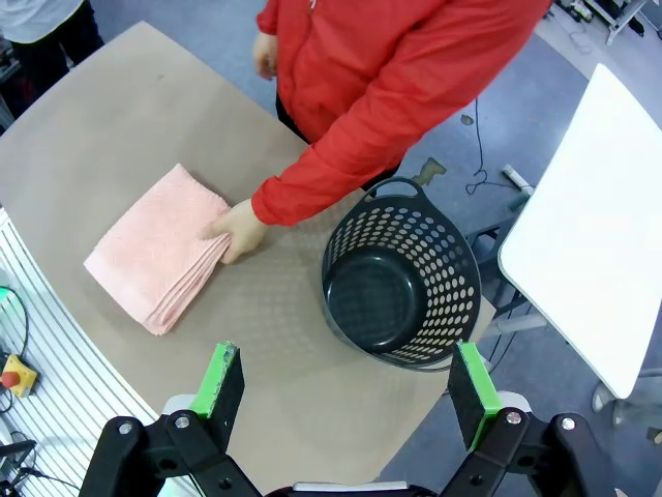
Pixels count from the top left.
> In the actual world, the spot at pixel (x=513, y=158) is how far from the spot at pixel (x=129, y=67)? Measure in cm. Answer in a sentence.
Going straight from the spot at pixel (x=513, y=158) to the spot at pixel (x=129, y=67) covers 205.7 cm.
> Work out how far the spot at pixel (x=513, y=158) is from the camera's viewpoint. Measure in cm. Answer in a sentence.
The spot at pixel (x=513, y=158) is at a depth of 203.7 cm.
> Compute the norm of the vector from the spot at pixel (x=614, y=455) to the spot at pixel (x=410, y=455). Measure in cm. Answer in a sentence.
Taking depth into account, the spot at pixel (x=614, y=455) and the spot at pixel (x=410, y=455) are 149.9 cm apart.
> what is distance of the spot at pixel (x=69, y=404) to the camera
Measure in cm. Answer in a sentence.
The camera is separated from the spot at pixel (x=69, y=404) by 67.5 cm.
> Which of the spot at pixel (x=410, y=455) or the spot at pixel (x=119, y=138) is the shorter distance from the camera? Answer in a sentence.
Between the spot at pixel (x=410, y=455) and the spot at pixel (x=119, y=138), the one that comes first in depth is the spot at pixel (x=119, y=138).
> Compute the depth of the spot at pixel (x=345, y=260) in camera coordinates. Measure in cm. Answer in a sentence.
The range from the camera to the spot at pixel (x=345, y=260) is 71.8 cm.
